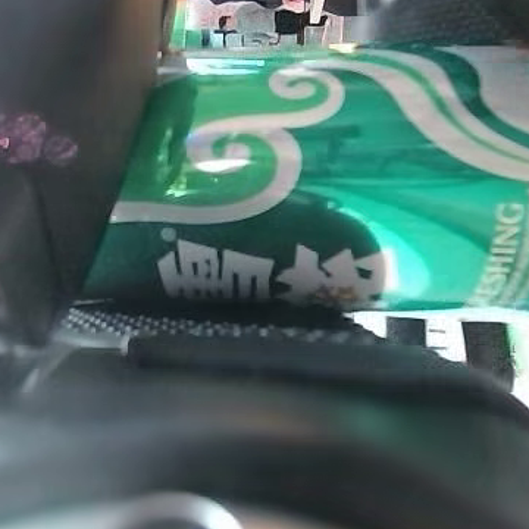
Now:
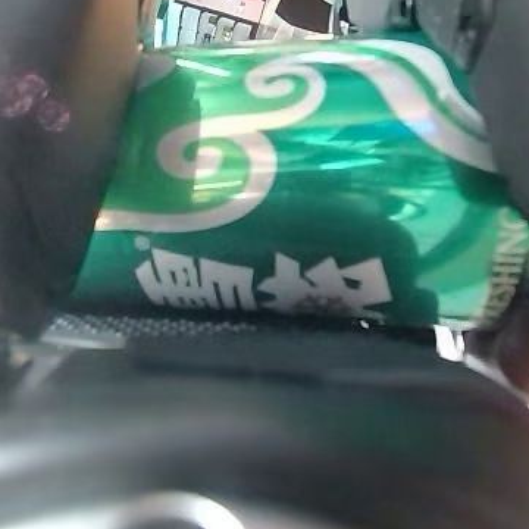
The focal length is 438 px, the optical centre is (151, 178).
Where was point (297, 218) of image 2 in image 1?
moved
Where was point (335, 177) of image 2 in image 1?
moved
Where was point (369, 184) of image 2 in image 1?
moved
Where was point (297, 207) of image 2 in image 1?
moved
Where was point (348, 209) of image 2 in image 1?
moved
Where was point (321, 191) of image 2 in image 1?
moved
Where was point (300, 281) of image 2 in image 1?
moved
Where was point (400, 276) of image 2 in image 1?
moved
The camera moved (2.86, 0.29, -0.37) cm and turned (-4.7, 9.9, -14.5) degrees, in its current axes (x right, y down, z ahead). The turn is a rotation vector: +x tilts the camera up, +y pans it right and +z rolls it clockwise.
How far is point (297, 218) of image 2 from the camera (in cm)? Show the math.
Same point in image 1: it moved, so can't triangulate
Depth: about 6.5 cm
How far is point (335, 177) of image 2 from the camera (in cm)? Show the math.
Same point in image 1: it moved, so can't triangulate
Depth: about 6.5 cm
